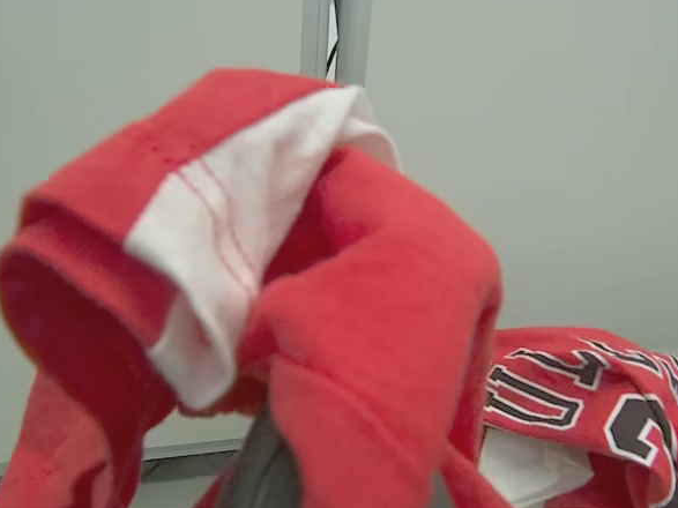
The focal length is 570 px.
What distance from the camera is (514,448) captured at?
0.999ft

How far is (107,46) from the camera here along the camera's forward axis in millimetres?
608

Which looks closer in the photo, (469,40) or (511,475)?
(511,475)

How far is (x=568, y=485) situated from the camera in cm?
29.2

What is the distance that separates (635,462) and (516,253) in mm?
591

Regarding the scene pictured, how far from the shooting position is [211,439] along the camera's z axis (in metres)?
0.779

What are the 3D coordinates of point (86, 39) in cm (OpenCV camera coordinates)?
(-26.4, -22.2, 60.1)

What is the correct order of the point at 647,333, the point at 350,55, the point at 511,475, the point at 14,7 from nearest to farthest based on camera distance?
the point at 511,475, the point at 14,7, the point at 350,55, the point at 647,333

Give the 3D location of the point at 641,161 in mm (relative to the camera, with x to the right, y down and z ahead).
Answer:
(431, -132, 814)

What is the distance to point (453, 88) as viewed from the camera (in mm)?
715

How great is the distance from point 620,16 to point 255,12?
459 millimetres

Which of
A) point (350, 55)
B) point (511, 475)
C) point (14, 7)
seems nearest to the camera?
point (511, 475)

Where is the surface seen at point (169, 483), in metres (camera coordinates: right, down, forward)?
(-0.257, 0.345, 0.825)

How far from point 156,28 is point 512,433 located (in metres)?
0.541

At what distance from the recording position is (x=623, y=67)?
756 millimetres

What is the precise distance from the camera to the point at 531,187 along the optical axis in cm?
78.7

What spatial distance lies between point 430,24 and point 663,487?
578 millimetres

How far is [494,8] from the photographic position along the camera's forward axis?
693mm

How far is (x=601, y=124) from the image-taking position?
2.550 feet

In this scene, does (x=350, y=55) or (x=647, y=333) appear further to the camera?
(x=647, y=333)

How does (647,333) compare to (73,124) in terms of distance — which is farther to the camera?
(647,333)

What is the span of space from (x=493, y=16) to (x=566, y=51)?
0.368 ft

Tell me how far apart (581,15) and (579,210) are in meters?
0.258
